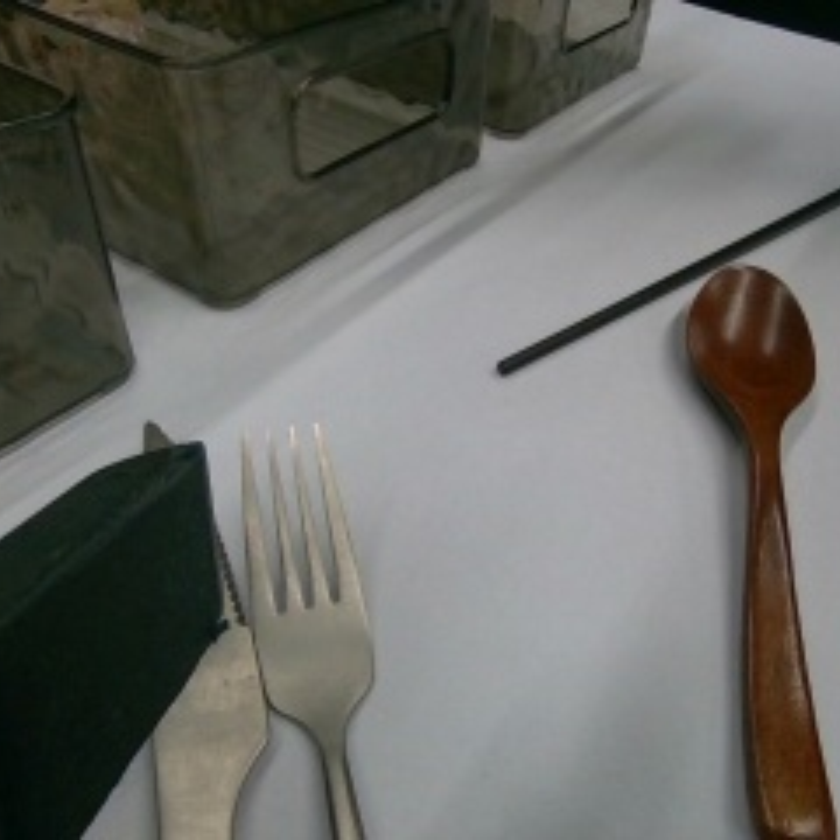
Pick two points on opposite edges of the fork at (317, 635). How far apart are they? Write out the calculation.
Actual size ≈ 2.4 cm
Edges: (256, 647), (366, 626)
Apparent size = √((366 - 256)² + (647 - 626)²) = 112 px
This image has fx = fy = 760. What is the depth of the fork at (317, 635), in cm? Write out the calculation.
Depth = focal length · actual size / apparent size = 760 · 2.4 / 112 = 16.3 cm
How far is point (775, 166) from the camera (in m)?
0.367
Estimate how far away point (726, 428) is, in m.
0.231
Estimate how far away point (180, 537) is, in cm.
7.3
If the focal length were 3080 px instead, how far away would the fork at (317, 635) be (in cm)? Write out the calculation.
Depth = focal length · actual size / apparent size = 3080 · 2.4 / 112 = 66.0 cm
